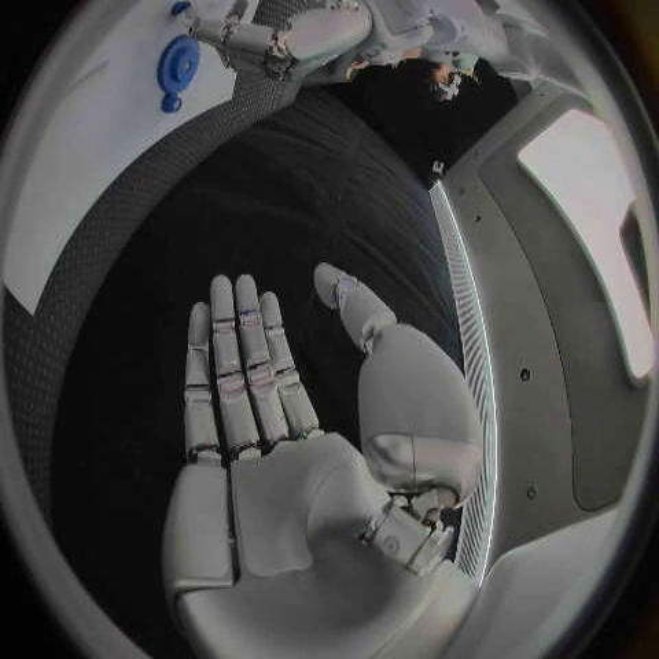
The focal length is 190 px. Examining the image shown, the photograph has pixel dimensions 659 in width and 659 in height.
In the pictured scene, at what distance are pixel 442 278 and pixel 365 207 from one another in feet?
3.616

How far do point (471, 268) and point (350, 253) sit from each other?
66.38 inches

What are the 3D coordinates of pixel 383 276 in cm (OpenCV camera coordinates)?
(38.3, -26.6, 113.3)

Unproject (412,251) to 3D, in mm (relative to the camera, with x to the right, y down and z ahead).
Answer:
(772, -534, 1451)

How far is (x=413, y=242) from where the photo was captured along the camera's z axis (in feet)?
5.001

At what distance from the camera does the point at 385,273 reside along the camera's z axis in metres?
1.148

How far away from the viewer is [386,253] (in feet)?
3.992

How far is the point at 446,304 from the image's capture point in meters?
1.587

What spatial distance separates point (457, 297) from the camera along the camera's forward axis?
66.92 inches

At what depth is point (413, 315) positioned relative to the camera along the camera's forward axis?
1206mm

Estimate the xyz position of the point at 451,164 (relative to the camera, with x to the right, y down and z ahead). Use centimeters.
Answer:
(209.1, -217.3, 214.4)

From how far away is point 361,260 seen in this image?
1.053 metres

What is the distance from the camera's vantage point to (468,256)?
1.739 meters

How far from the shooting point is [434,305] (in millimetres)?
1423

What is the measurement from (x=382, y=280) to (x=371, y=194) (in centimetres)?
68.7
